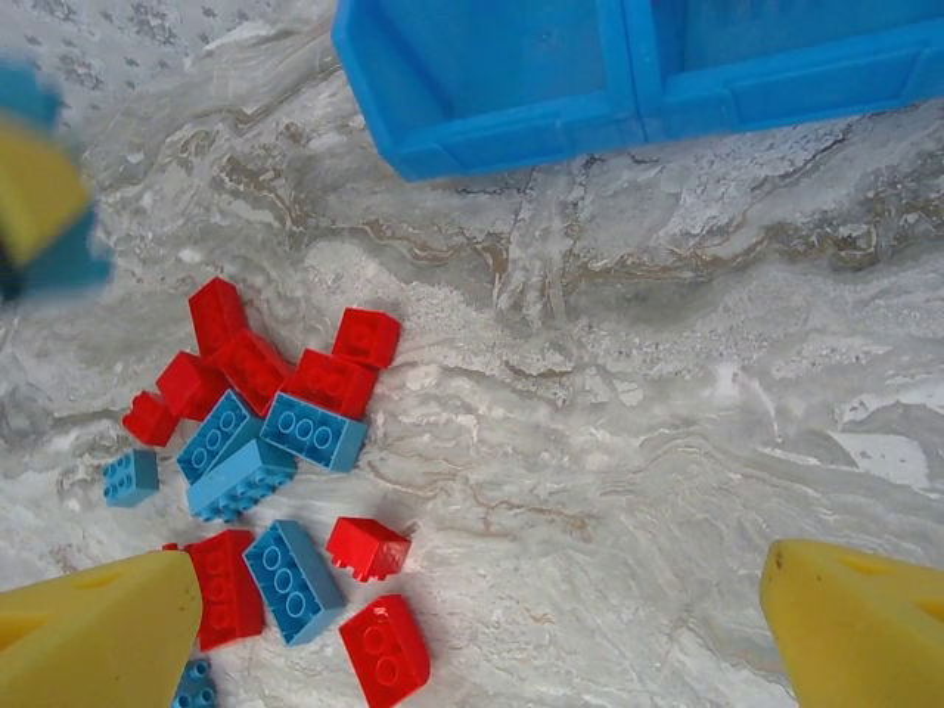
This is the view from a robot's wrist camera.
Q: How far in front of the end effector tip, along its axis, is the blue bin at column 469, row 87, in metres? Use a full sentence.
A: The fingertips would draw level with the blue bin at column 469, row 87 after a forward move of 0.371 m.
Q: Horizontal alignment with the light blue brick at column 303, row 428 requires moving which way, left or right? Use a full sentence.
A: Horizontally, the light blue brick at column 303, row 428 is offset from the gripper to the left.
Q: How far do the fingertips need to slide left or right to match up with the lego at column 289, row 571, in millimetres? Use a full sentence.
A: Lining my fingers up with the lego at column 289, row 571 takes a sideways move of 105 mm left.
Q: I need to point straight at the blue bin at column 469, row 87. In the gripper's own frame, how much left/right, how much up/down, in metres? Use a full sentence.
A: Aligning the claw with the blue bin at column 469, row 87 in the end effector's frame takes 0.003 m left and 0.070 m up.
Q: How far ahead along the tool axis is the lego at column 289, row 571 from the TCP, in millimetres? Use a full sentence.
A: The gripper's remaining advance to be level with the lego at column 289, row 571 is 173 mm.
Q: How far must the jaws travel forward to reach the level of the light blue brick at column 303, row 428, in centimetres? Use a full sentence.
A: Counting only the direction the gripper points, the light blue brick at column 303, row 428 is ahead of the jaw tips by 23.3 cm.
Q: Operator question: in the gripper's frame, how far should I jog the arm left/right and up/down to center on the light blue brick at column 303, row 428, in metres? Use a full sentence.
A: The in-plane displacement from the gripper axis to the light blue brick at column 303, row 428 amounts to 0.106 m left and 0.121 m down.
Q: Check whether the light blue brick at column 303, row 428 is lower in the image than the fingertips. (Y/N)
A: N.
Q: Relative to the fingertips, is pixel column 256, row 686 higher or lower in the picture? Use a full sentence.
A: Pixel column 256, row 686 is lower in the picture.
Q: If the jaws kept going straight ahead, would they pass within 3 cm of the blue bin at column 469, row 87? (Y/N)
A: N
